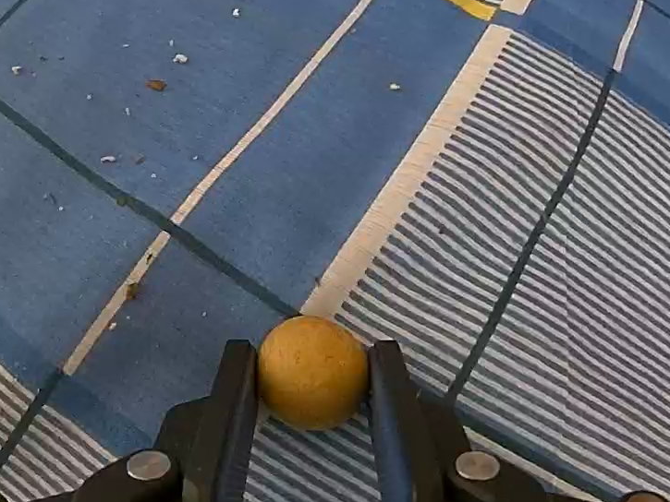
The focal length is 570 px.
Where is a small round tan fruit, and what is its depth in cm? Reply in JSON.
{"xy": [314, 367], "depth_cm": 11.0}
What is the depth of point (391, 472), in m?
0.09
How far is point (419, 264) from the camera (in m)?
0.13
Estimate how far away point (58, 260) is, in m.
0.13
